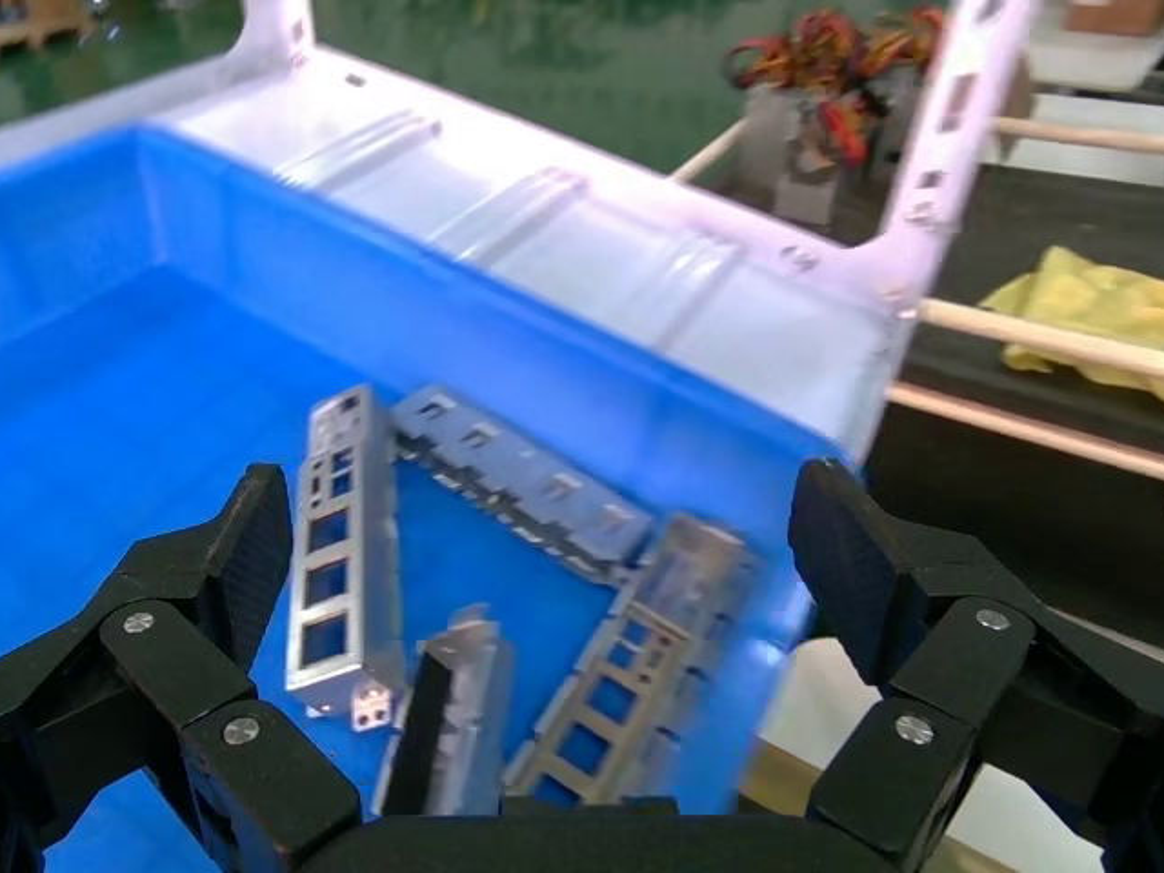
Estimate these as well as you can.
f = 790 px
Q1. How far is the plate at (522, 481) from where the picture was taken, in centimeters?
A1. 31.0 centimeters

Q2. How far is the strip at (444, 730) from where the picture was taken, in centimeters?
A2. 22.9 centimeters

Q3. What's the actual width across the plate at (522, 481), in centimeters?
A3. 3.5 centimeters

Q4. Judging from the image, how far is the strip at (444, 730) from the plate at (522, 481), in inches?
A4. 4.3 inches

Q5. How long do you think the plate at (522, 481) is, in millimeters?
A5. 116 millimeters

